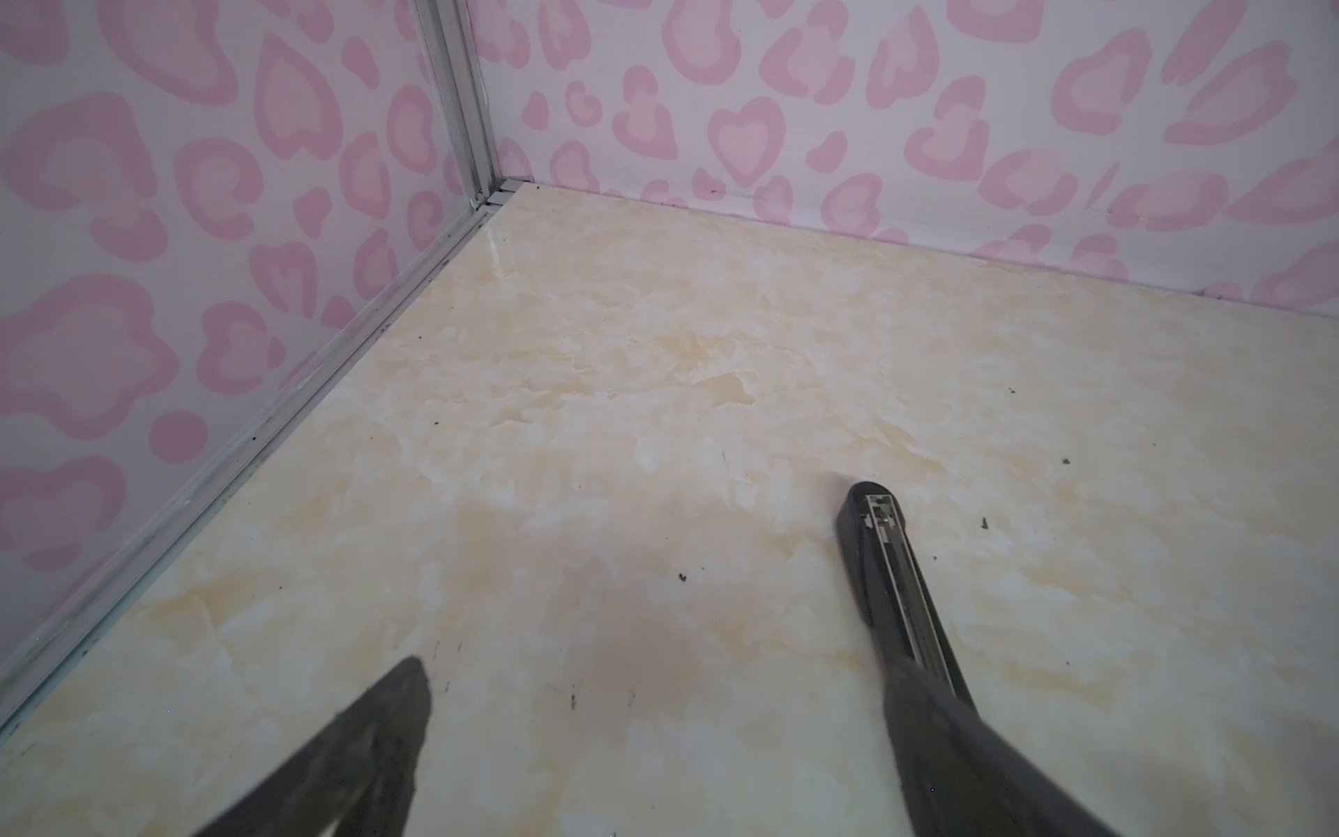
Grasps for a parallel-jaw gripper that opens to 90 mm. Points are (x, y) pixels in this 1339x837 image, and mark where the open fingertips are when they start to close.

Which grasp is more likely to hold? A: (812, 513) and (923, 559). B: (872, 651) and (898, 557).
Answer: A

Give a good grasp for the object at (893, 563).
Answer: [[812, 589], [940, 559]]

